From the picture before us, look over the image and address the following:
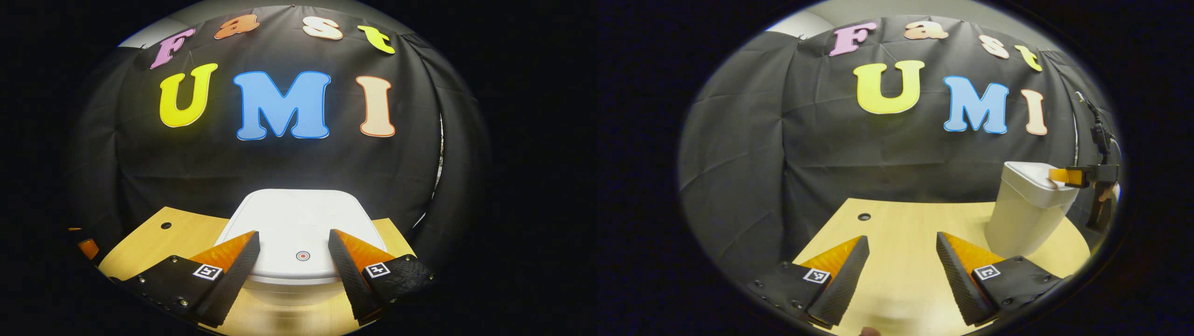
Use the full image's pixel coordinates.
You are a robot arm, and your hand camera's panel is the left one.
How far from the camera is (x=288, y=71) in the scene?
0.420m

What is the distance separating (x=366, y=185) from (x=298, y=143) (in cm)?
35.2

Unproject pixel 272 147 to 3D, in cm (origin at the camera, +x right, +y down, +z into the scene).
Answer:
(-8.3, -10.0, 51.8)

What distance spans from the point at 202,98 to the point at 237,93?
5.45 inches

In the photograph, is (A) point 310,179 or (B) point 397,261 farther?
(A) point 310,179

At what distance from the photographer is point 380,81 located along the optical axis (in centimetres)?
43.6

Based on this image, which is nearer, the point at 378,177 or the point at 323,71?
the point at 323,71

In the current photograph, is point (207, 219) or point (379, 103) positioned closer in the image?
point (379, 103)

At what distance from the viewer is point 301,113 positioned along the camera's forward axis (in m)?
0.479

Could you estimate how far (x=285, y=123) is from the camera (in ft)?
1.599

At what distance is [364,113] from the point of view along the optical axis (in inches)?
19.13

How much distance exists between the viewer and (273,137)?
50.6cm

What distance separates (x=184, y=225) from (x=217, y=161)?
1.153ft

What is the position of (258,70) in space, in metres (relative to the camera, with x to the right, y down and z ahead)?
(-0.134, -0.417, 0.409)

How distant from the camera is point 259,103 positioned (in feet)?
1.495

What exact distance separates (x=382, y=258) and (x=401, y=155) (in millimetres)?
629

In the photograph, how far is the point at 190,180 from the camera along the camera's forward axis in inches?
21.30

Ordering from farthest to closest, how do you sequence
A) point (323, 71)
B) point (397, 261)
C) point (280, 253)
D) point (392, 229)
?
point (392, 229), point (323, 71), point (280, 253), point (397, 261)

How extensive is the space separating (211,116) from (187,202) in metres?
0.471

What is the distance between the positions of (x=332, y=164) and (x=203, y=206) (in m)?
0.619

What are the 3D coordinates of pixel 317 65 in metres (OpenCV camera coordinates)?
(0.081, -0.450, 0.415)

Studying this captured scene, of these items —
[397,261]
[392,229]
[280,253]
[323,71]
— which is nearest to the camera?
[397,261]

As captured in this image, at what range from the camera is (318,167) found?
551 mm
